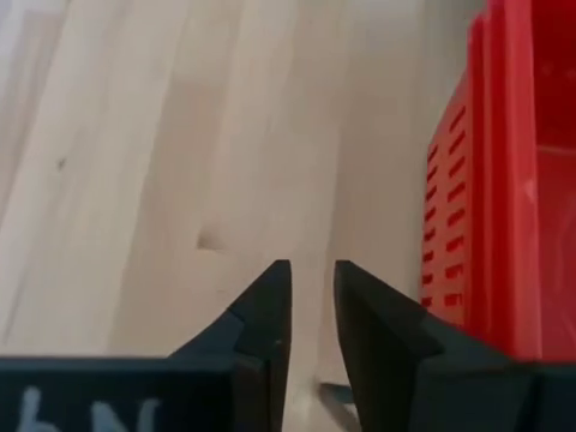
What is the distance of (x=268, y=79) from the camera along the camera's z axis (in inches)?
12.32

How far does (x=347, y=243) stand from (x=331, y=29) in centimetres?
18.1

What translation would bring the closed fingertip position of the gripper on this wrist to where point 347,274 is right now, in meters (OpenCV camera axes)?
(0.008, -0.005, -0.012)

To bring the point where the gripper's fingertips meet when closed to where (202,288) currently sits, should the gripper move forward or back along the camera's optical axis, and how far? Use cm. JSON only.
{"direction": "forward", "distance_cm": 16.3}

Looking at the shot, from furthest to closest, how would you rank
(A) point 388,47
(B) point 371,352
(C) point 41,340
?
(A) point 388,47
(C) point 41,340
(B) point 371,352

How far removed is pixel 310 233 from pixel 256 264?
4.6cm

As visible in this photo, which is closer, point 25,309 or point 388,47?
point 25,309

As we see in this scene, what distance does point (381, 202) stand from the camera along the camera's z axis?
0.983 ft

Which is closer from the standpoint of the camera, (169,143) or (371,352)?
(371,352)

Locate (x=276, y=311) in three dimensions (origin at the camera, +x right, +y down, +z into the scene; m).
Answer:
(-0.002, 0.019, 0.076)

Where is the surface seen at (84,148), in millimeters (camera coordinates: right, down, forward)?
(-152, -51, 285)

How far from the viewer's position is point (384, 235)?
29.4 centimetres

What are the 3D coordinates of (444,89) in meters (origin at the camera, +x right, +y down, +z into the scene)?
(0.129, -0.105, 0.326)

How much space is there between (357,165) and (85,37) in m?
0.239

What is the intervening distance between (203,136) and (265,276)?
226 mm

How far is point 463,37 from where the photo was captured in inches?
13.38

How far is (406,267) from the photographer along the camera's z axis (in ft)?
0.953

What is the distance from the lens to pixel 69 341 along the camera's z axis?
0.254 meters

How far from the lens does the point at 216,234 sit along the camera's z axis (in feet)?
0.924

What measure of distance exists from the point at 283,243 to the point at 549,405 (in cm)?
25.1

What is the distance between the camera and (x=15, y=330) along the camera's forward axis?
0.825 feet

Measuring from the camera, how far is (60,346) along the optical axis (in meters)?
0.253

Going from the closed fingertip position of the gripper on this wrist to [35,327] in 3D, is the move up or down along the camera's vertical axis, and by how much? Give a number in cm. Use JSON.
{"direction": "down", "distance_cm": 5.6}

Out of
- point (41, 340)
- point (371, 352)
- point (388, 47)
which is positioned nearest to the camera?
point (371, 352)

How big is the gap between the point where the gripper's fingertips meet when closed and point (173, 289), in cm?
18.6

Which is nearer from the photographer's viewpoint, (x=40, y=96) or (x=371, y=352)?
(x=371, y=352)

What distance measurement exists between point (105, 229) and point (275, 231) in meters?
0.122
